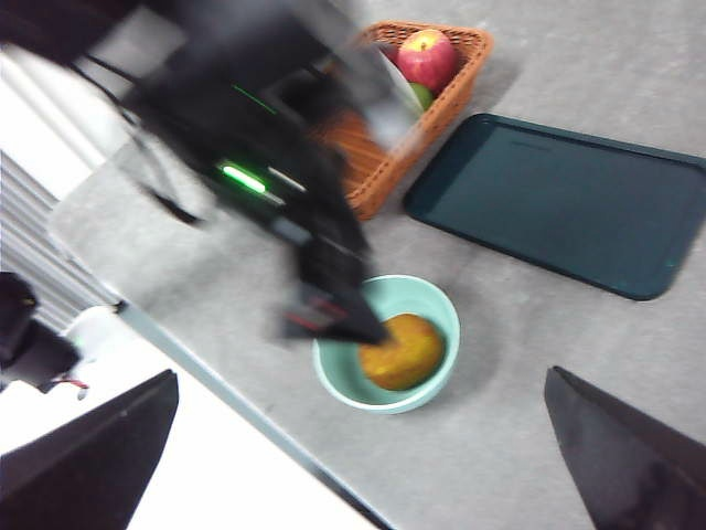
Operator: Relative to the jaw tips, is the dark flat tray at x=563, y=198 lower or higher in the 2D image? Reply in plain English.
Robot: The dark flat tray at x=563, y=198 is higher in the 2D image.
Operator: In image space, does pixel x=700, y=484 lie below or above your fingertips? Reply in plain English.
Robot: In the frame, pixel x=700, y=484 is below the fingertips.
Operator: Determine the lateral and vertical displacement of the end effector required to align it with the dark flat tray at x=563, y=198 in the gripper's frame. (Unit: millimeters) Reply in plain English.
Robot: To center the dark flat tray at x=563, y=198 on the tool axis, the gripper moves 196mm right and 44mm down.
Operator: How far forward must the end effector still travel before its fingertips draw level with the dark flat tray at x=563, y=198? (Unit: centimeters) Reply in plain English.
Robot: The forward offset of the dark flat tray at x=563, y=198 from the gripper's fingertips along the tool axis is 37.2cm.
